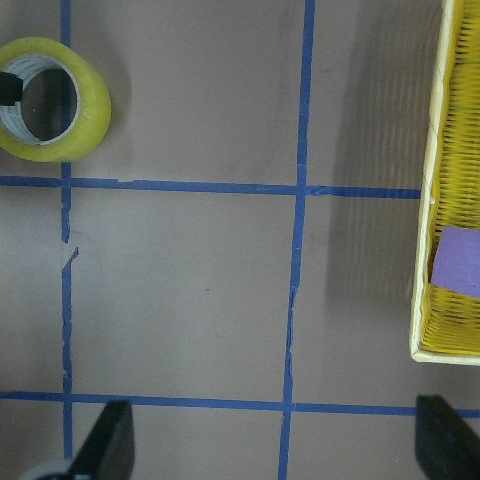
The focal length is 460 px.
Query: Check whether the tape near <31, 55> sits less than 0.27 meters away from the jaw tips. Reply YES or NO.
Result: NO
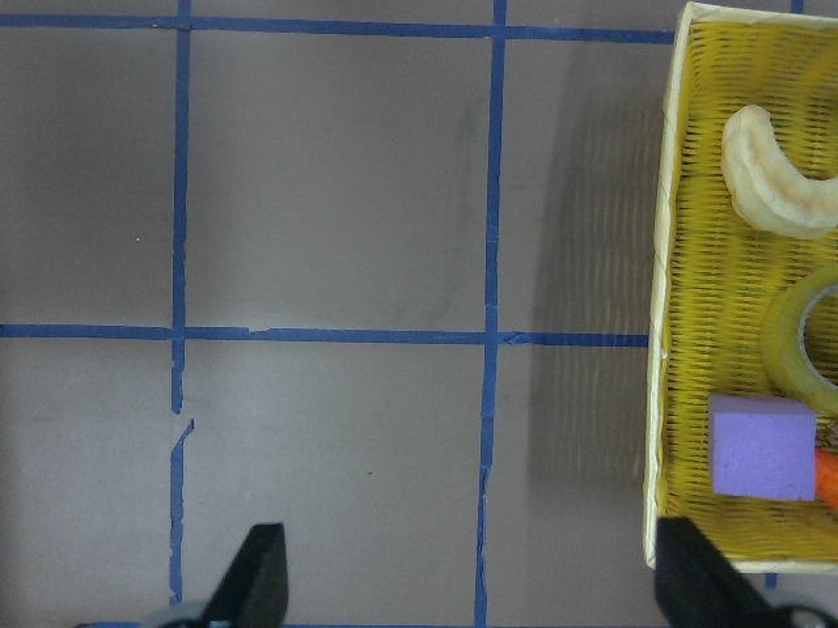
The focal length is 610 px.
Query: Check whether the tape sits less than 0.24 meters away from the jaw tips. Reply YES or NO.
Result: NO
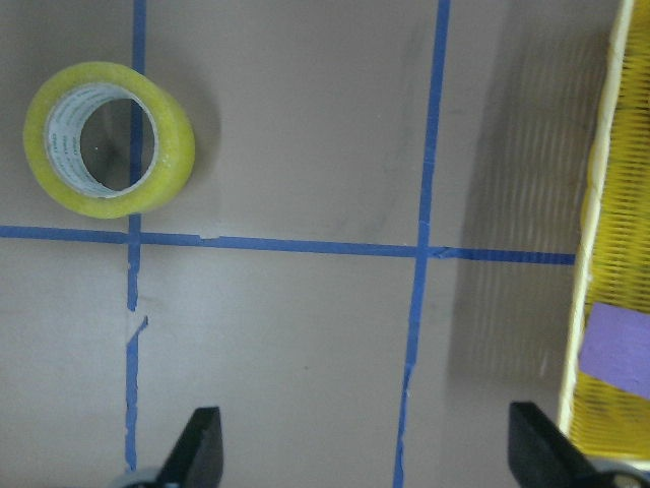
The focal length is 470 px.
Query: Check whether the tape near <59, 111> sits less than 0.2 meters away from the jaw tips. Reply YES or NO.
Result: NO
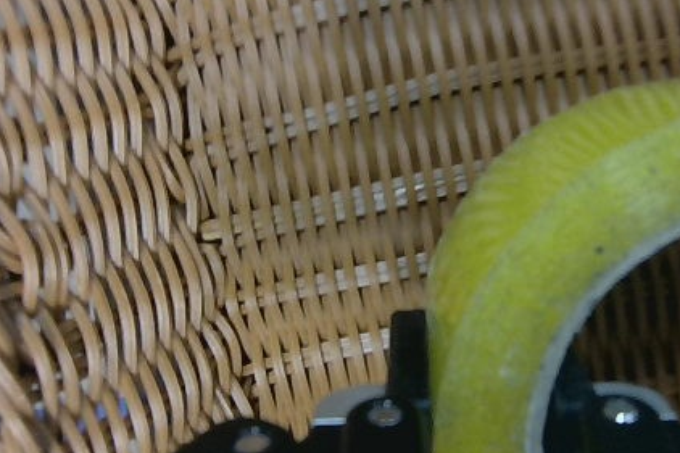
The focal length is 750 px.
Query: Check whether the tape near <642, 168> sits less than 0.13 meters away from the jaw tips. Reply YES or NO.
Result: YES
